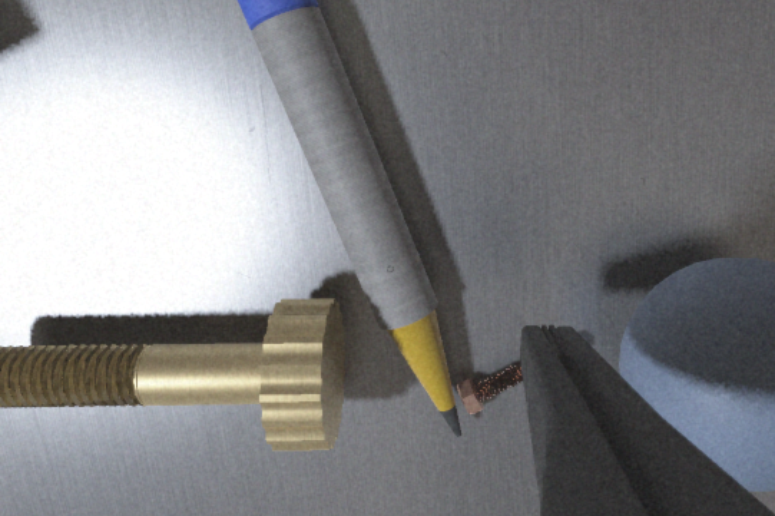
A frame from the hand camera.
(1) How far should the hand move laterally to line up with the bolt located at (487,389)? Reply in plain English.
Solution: The left/right gap between the gripper fingers and the bolt located at (487,389) measures 11 millimeters to the left.
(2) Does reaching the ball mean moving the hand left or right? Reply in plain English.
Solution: To line up with the ball, the gripper must shift right.
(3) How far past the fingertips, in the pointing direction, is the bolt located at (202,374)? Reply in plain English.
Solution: Along the gripper's pointing direction, the bolt located at (202,374) lies ahead of the fingertips by 9 millimeters.
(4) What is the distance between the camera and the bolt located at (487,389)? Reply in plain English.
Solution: The depth of the bolt located at (487,389) is 170 millimeters.
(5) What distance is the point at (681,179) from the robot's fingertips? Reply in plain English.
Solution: The point at (681,179) lies roughly 65 millimeters from the fingertips.
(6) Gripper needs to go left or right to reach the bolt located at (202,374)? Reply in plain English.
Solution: With the gripper as reference, the bolt located at (202,374) sits to the left.
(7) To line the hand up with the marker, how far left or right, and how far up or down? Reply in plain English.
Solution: The sideways and vertical offset from the gripper's axis to the marker is 47 millimeters to the left and 40 millimeters up.
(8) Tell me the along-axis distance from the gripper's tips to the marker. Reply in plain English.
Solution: The forward offset of the marker from the gripper's fingertips along the tool axis is 19 millimeters.
